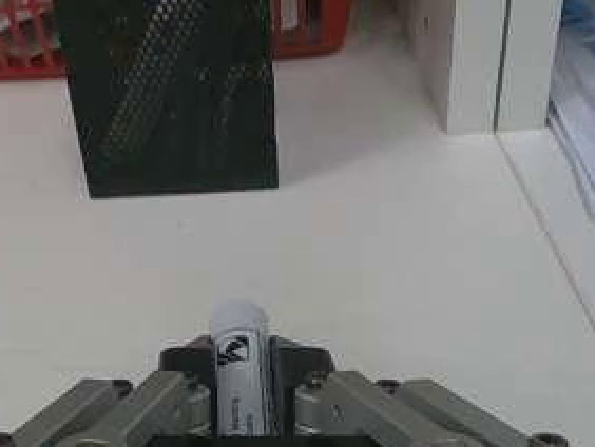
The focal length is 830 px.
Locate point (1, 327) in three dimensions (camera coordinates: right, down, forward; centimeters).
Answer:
(-9.2, 3.3, 25.0)

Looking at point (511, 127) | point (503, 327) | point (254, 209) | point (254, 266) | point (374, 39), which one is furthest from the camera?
point (374, 39)

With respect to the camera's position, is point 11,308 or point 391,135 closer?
point 11,308

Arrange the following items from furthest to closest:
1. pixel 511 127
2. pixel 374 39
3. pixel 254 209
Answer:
pixel 374 39
pixel 511 127
pixel 254 209

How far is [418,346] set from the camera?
0.790 feet

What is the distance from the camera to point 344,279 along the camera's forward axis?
0.265m

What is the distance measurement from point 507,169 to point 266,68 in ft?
0.324

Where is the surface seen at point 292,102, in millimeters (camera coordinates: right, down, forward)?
(-3, -53, 357)

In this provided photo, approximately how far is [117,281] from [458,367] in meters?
0.109

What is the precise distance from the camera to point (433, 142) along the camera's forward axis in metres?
0.328

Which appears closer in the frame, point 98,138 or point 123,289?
point 123,289

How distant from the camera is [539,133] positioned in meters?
0.330

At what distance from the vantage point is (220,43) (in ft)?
0.884

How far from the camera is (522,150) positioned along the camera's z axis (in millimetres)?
321

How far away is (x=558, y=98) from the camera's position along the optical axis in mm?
333

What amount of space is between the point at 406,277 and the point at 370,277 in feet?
0.036

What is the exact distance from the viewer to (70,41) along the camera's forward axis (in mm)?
266

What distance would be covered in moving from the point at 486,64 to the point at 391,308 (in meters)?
0.113

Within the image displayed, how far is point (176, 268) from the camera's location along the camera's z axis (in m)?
0.271

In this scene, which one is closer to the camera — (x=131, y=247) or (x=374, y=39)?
(x=131, y=247)

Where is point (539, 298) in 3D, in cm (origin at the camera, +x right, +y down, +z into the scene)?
(7.1, 2.2, 25.7)

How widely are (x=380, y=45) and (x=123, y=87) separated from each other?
16.3 cm

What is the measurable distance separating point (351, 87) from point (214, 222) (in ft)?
0.359
